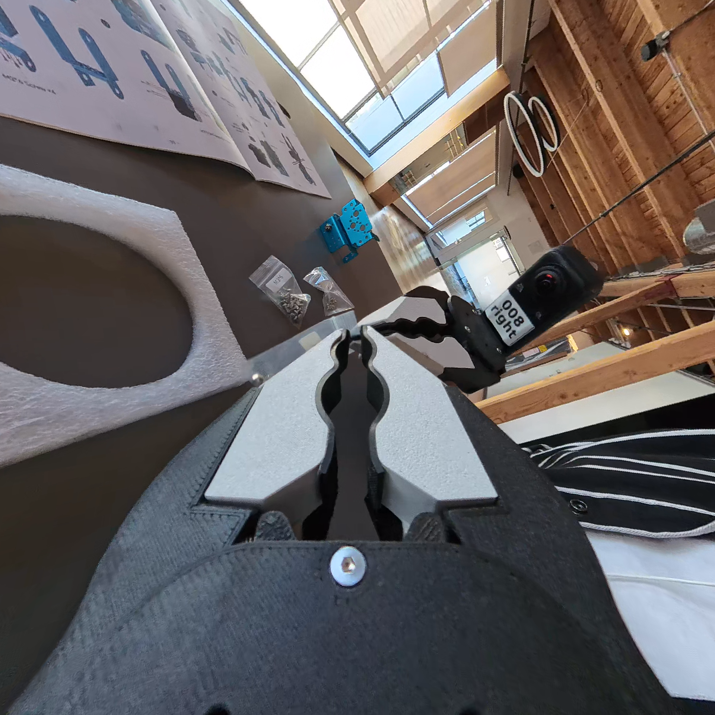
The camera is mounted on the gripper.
**Based on this photo, what's the distance between the spot at (399, 382) and the spot at (552, 251) (metres)?**
Approximately 0.188 m

**Which is closer: the spot at (635, 66), the spot at (552, 251)?**
The spot at (552, 251)

**Calculate the distance from the spot at (330, 53) to the spot at (124, 240). I need it in metres.**
Approximately 5.108 m

**Which one is farther, camera-wise: the spot at (112, 366) or the spot at (124, 240)?**
The spot at (124, 240)

**What's the depth of the spot at (330, 53) in this frame (metres)?**
Approximately 3.694 m

**Next, the distance between the spot at (136, 413) and the spot at (635, 66). I need it in metres.**
Approximately 5.503 m

**hey which is further back, the spot at (399, 382) or the spot at (136, 413)**
The spot at (136, 413)

